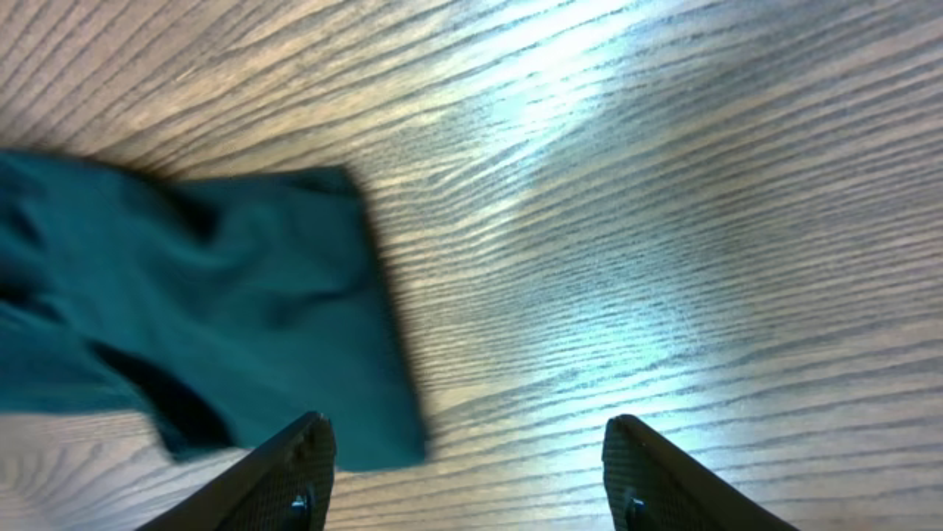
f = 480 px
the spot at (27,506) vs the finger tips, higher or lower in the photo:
lower
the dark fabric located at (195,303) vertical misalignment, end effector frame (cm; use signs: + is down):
4.3
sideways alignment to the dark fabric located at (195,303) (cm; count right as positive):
-13.4
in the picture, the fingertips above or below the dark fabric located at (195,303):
below
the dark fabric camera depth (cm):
23.3
